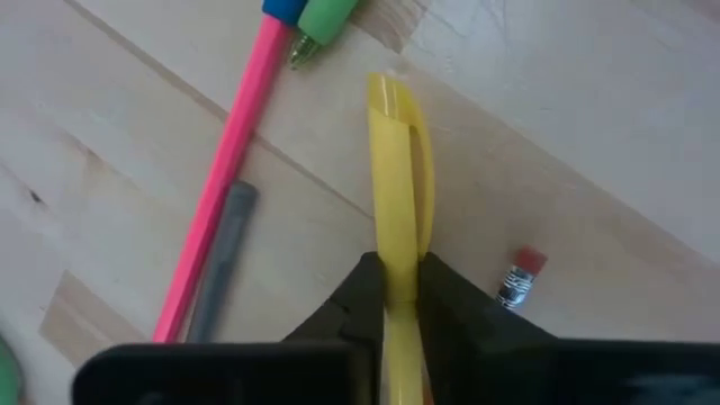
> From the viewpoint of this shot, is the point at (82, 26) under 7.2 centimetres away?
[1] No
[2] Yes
[1] No
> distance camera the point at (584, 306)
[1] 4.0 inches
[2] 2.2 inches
[1] 4.0 inches
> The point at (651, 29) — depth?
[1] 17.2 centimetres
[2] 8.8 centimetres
[2] 8.8 centimetres
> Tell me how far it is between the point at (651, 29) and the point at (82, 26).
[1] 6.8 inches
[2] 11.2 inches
[1] 6.8 inches
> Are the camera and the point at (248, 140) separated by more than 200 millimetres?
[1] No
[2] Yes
[1] No
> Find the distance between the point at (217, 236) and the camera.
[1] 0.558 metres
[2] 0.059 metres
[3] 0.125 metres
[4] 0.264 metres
[3] 0.125 metres
